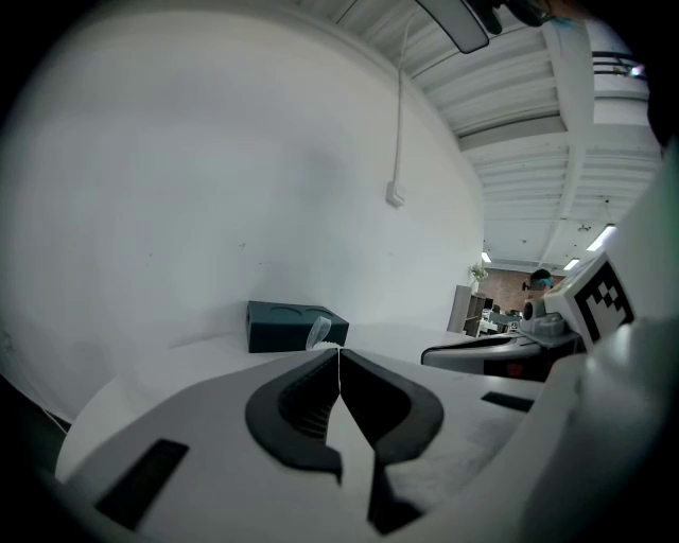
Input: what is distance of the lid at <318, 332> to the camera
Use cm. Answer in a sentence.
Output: The lid at <318, 332> is at a depth of 23.2 cm.
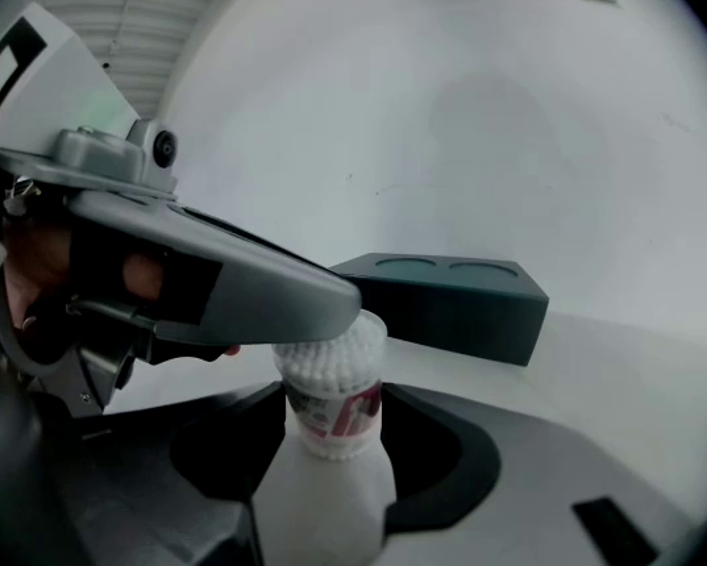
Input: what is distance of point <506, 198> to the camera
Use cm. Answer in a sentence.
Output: Point <506, 198> is at a depth of 23.3 cm.
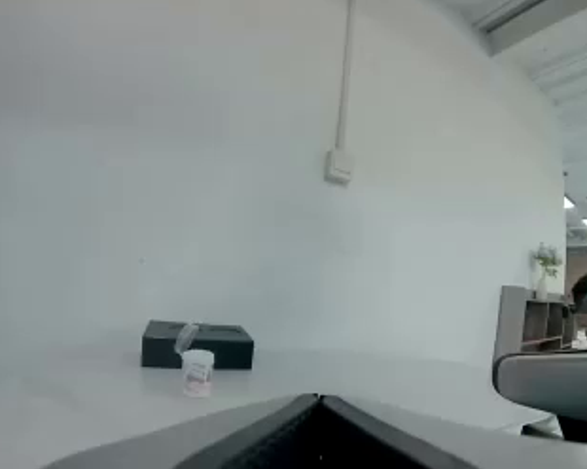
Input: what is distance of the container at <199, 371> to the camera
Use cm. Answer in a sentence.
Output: The container at <199, 371> is at a depth of 43.4 cm.
